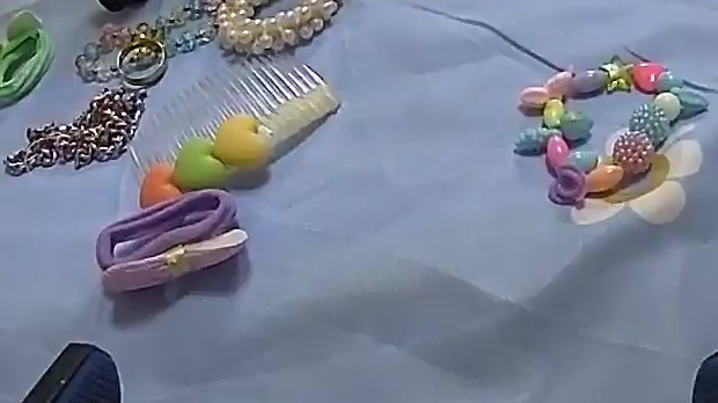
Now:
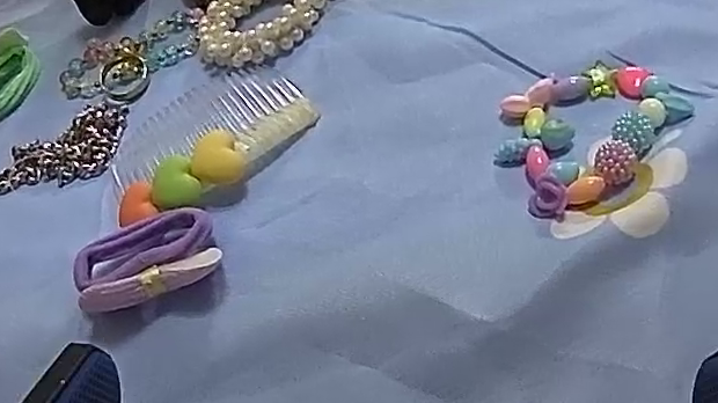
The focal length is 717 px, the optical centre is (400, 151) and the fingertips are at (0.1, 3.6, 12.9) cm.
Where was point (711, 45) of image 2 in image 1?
out of view
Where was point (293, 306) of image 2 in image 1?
[317, 287]
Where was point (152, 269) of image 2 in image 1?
[177, 248]
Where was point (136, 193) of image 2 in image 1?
[157, 175]
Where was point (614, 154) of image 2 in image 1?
[632, 145]
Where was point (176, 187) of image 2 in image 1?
[199, 169]
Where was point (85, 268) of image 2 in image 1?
[107, 247]
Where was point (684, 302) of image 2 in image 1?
[699, 288]
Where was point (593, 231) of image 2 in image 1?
[612, 217]
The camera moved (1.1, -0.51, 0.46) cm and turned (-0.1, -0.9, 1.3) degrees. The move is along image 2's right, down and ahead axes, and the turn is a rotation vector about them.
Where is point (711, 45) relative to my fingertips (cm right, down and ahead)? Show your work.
In image 1: out of view, so can't triangulate
Depth ≈ 24.7 cm
Right of the camera ≈ 11.6 cm
Down from the camera ≈ -3.9 cm
Offset = (right, down, depth) - fingertips = (11.6, -3.9, 24.7) - (0.1, 3.6, 12.9) = (11.5, -7.5, 11.8) cm
Is that point where the fingertips would close? no
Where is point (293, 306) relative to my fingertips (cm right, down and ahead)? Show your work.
In image 1: (317, 287)
Lens distortion: small
Corrected for the turn = (317, 287) rotated by (0.1, 0.9, -1.3) degrees = (332, 287)
Shift in x = 332 - 293 = 39 px
Pixels from centre = 332 - 400 = -68 px
Depth = (focal length · move right - pixels from centre · move ahead) / shift = (717 · 1.1 - (-68) · 0.46) / 39 = (788.7 - (-31.28)) / 39 = 819.98 / 39 = 21.0 cm
Right of the camera ≈ -3.2 cm
Down from the camera ≈ 4.7 cm
Offset = (right, down, depth) - fingertips = (-3.2, 4.7, 21.0) - (0.1, 3.6, 12.9) = (-3.3, 1.1, 8.1) cm
Is that point where the fingertips would close? no
